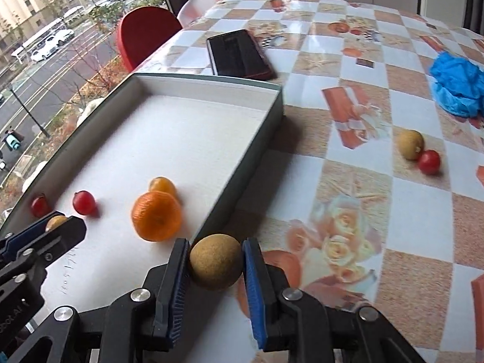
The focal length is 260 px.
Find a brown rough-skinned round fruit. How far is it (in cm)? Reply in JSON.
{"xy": [214, 261], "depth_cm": 10.4}
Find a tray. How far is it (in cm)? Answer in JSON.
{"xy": [242, 88], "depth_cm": 24.7}
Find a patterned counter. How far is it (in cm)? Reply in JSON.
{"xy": [430, 231], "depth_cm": 14.3}
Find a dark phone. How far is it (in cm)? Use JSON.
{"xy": [240, 55], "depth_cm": 32.9}
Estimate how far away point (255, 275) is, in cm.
9.0
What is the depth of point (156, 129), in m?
0.280
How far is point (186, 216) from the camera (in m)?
0.204
